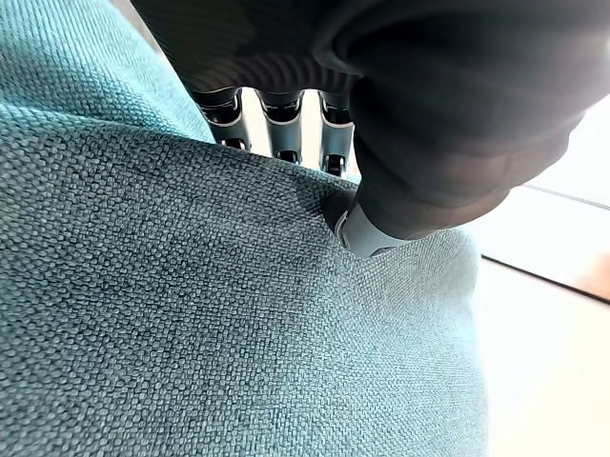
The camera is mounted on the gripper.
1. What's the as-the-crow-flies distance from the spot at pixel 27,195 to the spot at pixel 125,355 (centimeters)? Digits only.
4.8
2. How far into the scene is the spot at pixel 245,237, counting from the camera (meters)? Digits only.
0.099
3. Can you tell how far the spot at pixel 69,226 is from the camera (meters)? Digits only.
0.079
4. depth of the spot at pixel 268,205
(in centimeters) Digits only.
10.3
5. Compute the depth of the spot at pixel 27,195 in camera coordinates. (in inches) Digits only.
2.9
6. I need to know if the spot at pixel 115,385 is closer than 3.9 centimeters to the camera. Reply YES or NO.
NO.
